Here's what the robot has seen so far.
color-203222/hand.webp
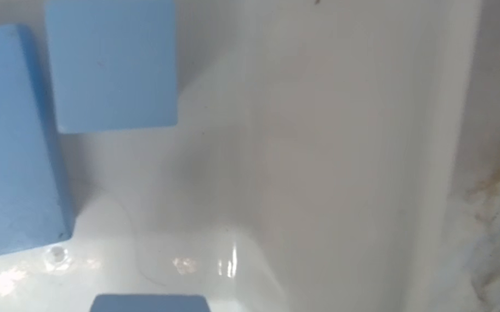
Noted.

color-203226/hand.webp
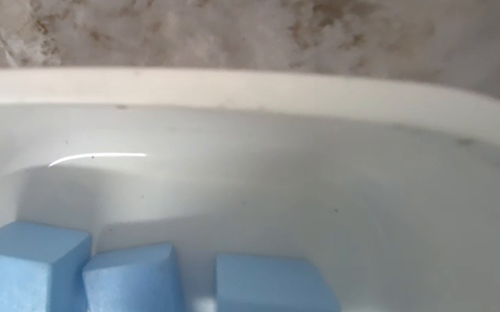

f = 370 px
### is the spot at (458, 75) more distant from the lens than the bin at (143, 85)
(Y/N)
Y

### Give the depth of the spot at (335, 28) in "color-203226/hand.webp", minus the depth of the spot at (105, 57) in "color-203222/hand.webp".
0.043 metres

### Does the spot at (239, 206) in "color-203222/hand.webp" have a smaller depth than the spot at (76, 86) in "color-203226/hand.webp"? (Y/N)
N

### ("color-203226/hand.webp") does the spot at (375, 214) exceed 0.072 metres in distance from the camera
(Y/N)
Y

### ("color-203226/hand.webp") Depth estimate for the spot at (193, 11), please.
0.119 metres

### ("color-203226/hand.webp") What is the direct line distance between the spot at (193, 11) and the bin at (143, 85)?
0.071 metres

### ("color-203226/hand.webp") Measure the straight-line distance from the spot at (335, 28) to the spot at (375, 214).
0.055 metres

